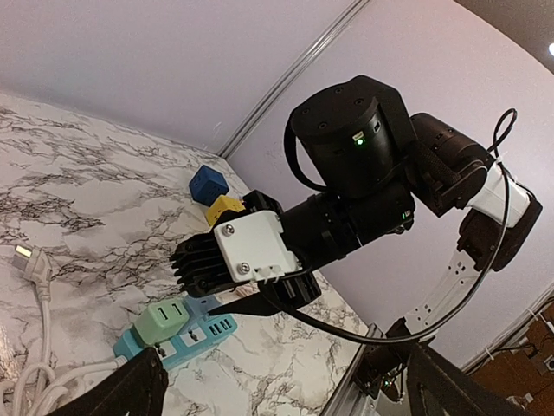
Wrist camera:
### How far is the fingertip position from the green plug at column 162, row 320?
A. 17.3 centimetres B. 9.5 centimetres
A.

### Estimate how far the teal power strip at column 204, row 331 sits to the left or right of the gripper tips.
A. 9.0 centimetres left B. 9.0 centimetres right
A.

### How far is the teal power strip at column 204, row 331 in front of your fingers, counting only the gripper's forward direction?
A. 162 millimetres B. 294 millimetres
A.

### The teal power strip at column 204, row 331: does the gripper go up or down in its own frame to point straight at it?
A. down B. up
A.

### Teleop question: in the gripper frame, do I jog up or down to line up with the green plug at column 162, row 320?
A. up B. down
B.

